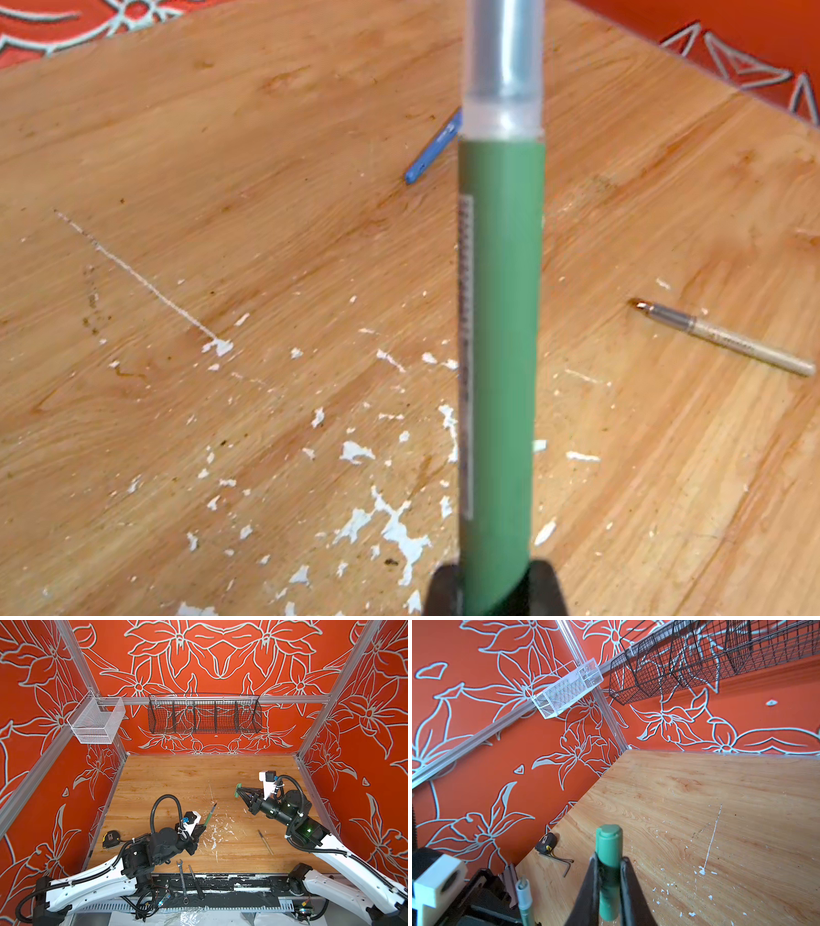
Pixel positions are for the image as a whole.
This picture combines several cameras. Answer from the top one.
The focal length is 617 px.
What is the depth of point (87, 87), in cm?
52.6
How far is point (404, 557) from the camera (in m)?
0.304
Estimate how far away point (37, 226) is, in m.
0.419
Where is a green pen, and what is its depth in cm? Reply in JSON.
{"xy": [498, 334], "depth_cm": 8.3}
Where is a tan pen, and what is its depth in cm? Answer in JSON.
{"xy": [723, 339], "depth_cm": 41.4}
